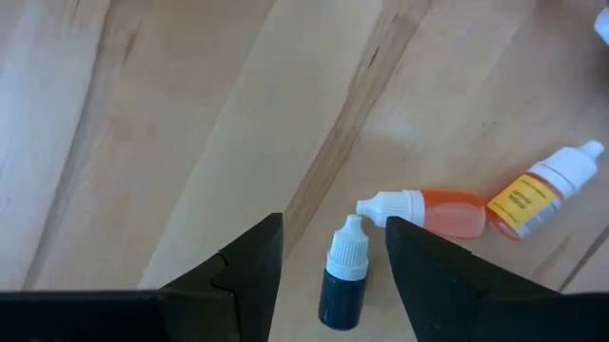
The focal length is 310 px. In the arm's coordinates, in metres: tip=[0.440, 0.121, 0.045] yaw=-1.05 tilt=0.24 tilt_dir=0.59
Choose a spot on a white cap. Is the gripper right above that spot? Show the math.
White cap: at (348, 251)
Where the gripper would land: (331, 211)
Error right in the image ~ 0.006 m
Error up in the image ~ -0.013 m
Image right, in the arm's axes = (cos(yaw), sin(yaw)) = (cos(-1.05), sin(-1.05)) = (0.498, -0.867)
Image up, in the arm's axes = (-sin(yaw), cos(yaw)) = (0.867, 0.498)
Move = error right * image right + error up * image up = 0.006 * (0.498, -0.867) + (-0.013) * (0.867, 0.498) = (-0.008, -0.012) m
Target = tip + move = (0.440, 0.121) + (-0.008, -0.012) = (0.432, 0.109) m
Length of the move = sqrt((-0.008)**2 + (-0.012)**2) = 0.014 m
Lined up (within 0.02 m)? 0.014 < 0.02, so yes
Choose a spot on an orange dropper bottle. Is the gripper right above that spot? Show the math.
Orange dropper bottle: at (433, 211)
Where the gripper would land: (331, 211)
Error right in the image ~ 0.038 m
Error up in the image ~ 0.004 m
Image right, in the arm's axes = (cos(yaw), sin(yaw)) = (cos(-1.05), sin(-1.05)) = (0.498, -0.867)
Image up, in the arm's axes = (-sin(yaw), cos(yaw)) = (0.867, 0.498)
Move = error right * image right + error up * image up = 0.038 * (0.498, -0.867) + 0.004 * (0.867, 0.498) = (0.022, -0.031) m
Target = tip + move = (0.440, 0.121) + (0.022, -0.031) = (0.462, 0.090) m
Length of the move = sqrt(0.022**2 + (-0.031)**2) = 0.038 m
Lined up (within 0.02 m)? 0.038 >= 0.02, so no
